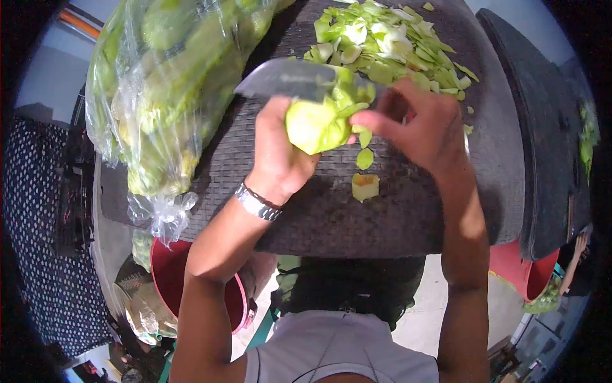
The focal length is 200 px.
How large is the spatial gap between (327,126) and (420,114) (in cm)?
9.6

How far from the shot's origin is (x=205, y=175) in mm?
328

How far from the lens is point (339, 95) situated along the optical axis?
0.545ft

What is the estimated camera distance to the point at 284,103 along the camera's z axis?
186 millimetres

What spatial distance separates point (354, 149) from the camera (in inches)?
11.38

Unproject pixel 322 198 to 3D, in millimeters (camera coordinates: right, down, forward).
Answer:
(26, 12, 298)

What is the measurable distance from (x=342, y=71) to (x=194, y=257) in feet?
1.054

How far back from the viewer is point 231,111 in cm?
32.3

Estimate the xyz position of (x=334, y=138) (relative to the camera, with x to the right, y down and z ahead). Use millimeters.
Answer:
(30, -52, 193)

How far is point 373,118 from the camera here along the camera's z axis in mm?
175

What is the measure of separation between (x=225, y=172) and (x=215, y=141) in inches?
2.52

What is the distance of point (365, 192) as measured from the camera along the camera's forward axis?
28.5 centimetres

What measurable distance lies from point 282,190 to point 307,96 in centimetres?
11.1

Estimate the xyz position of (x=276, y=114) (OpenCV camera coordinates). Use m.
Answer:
(-0.028, -0.075, 0.183)

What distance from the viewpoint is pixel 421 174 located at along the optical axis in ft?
0.885

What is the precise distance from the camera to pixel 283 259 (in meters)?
0.493
